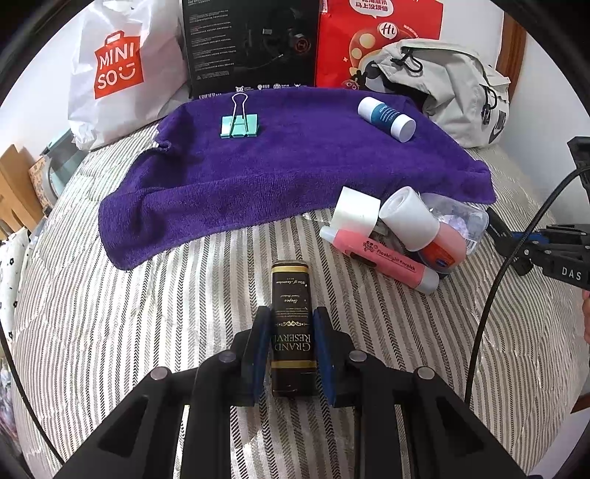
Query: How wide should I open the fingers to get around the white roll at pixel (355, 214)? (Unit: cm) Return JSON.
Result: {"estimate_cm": 2.8}
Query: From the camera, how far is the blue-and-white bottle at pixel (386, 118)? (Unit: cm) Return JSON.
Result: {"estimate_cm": 22.4}
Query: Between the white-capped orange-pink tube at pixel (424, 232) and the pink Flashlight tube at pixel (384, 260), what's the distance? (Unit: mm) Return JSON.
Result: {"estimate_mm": 32}
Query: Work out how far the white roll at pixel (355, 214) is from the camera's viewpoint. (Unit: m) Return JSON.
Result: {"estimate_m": 0.139}
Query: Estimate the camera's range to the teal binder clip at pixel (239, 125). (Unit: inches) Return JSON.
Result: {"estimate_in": 8.7}
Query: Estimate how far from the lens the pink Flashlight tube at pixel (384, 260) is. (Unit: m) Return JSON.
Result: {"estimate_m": 0.135}
